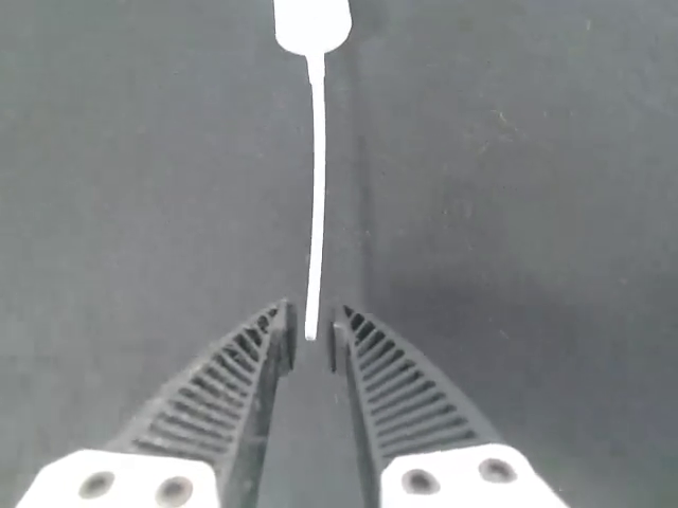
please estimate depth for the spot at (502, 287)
15.1 centimeters.
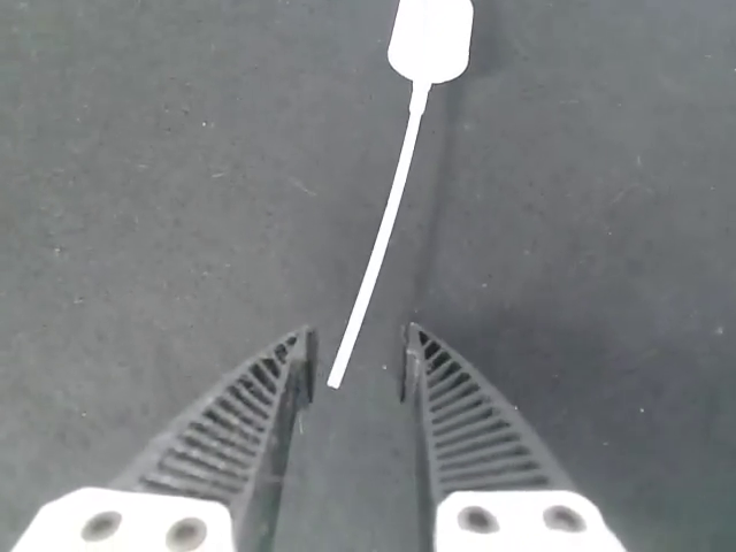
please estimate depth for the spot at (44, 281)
16.7 centimeters.
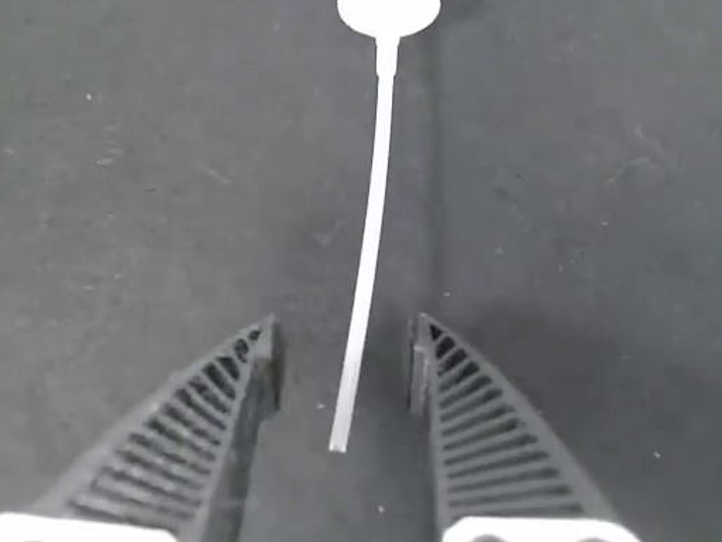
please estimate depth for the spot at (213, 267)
14.9 centimeters.
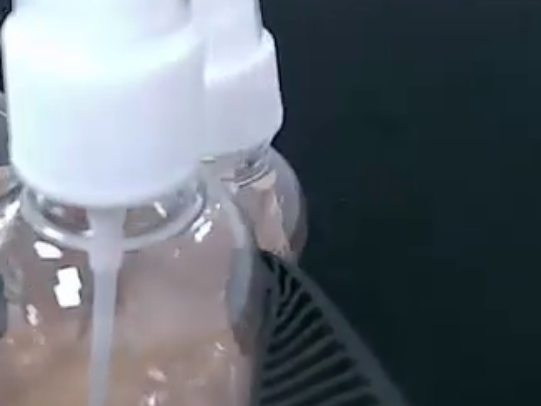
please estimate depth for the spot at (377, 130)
33.1 centimeters.
